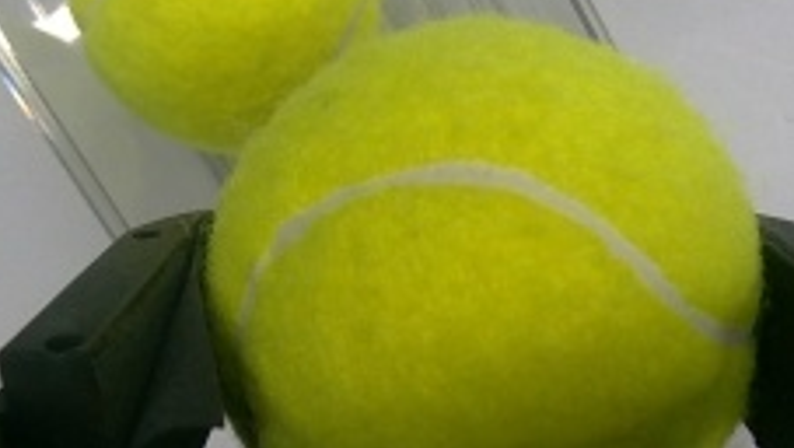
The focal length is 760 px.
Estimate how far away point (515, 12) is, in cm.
20.3
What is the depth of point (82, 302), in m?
0.08
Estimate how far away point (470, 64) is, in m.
0.09
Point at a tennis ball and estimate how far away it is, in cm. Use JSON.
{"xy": [484, 260], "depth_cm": 7.7}
